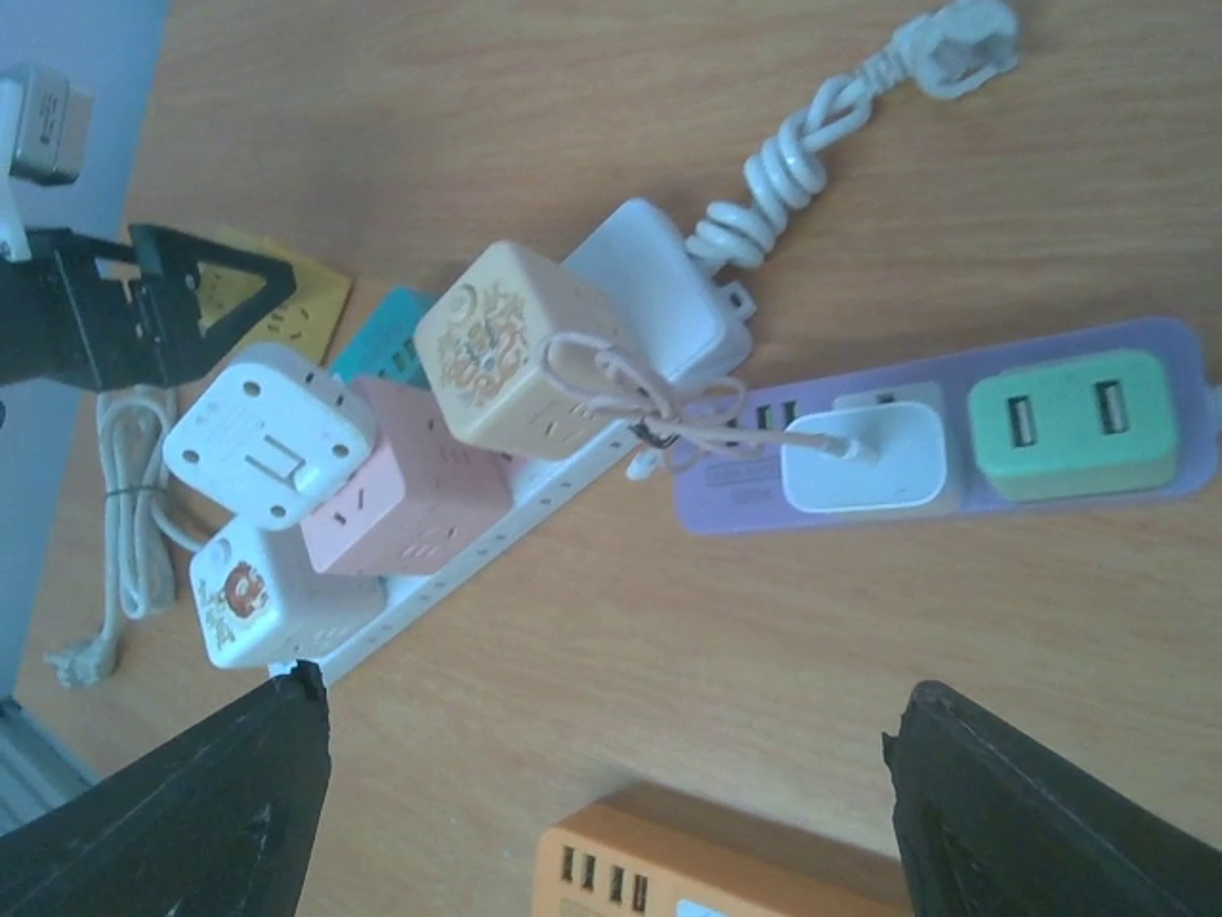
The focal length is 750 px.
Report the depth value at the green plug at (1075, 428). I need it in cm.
16.8 centimetres
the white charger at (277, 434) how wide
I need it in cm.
5.5 centimetres
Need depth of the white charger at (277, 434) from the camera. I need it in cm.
26.0 centimetres
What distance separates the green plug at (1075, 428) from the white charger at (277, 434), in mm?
239 millimetres
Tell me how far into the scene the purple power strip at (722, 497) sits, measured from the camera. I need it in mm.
263 millimetres
